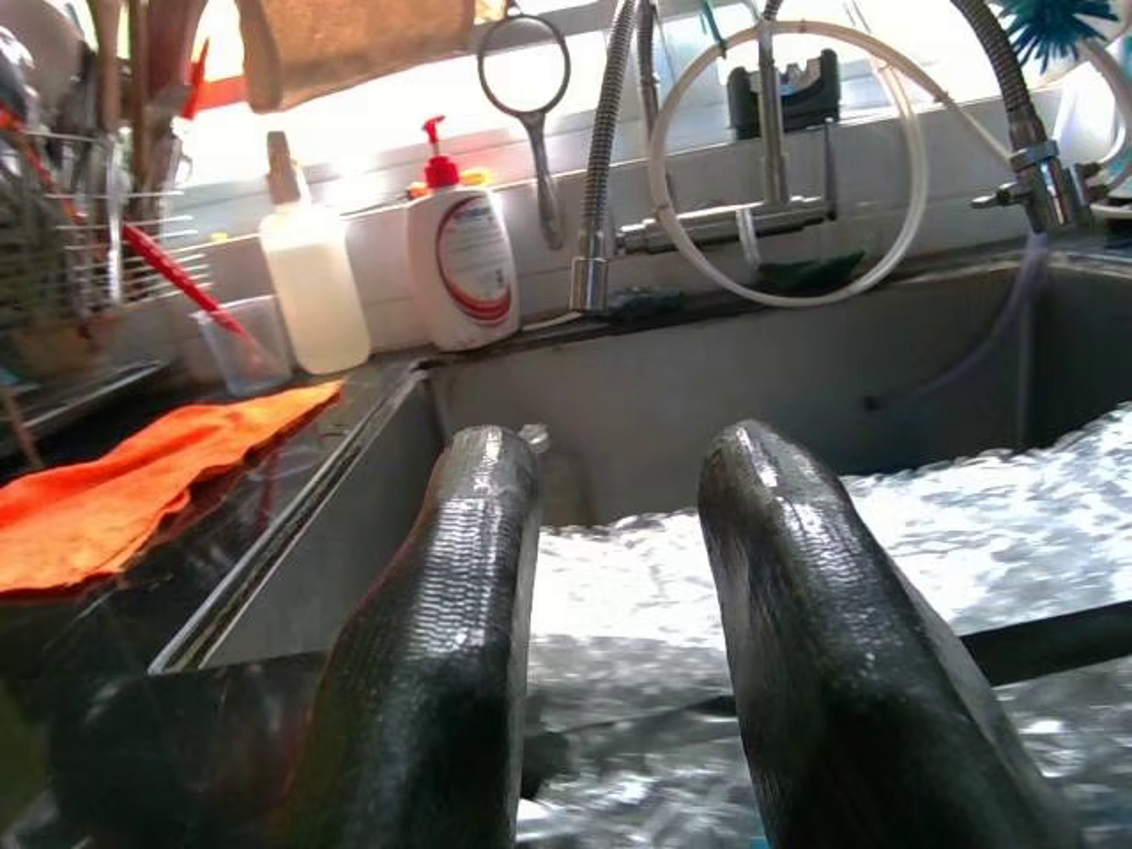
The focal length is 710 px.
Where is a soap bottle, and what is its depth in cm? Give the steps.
Location: (462, 264)
Edges: (407, 240), (503, 224)
Span in the image = √((503 − 407)² + (240 − 224)²) = 97 px
True span ≈ 8.1 cm
Distance from the camera = focal length × true span ÷ span in the image = 710 × 8.1 ÷ 97 = 59.3 cm
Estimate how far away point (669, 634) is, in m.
0.155
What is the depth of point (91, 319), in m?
0.491
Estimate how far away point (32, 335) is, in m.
0.499
